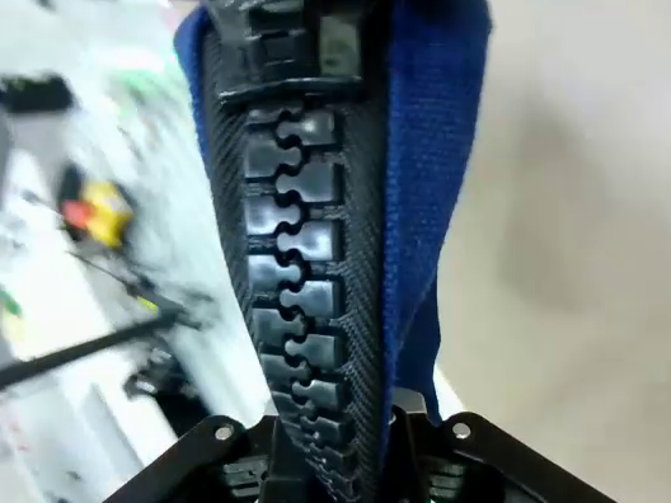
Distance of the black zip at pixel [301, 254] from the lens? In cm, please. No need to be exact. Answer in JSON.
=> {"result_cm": 7}
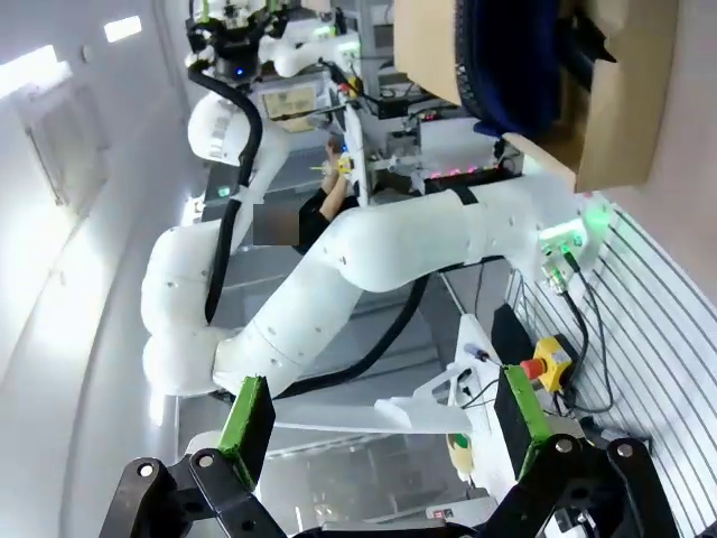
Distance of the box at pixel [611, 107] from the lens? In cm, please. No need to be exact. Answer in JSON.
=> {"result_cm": 22}
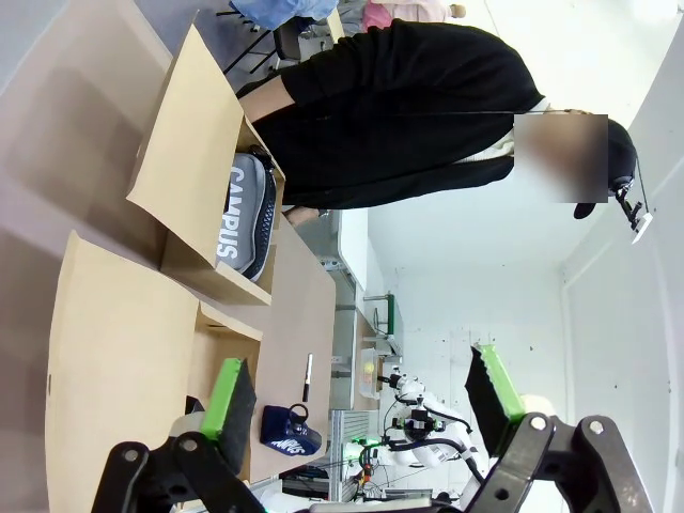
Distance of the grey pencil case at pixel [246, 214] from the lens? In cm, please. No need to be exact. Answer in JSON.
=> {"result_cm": 57}
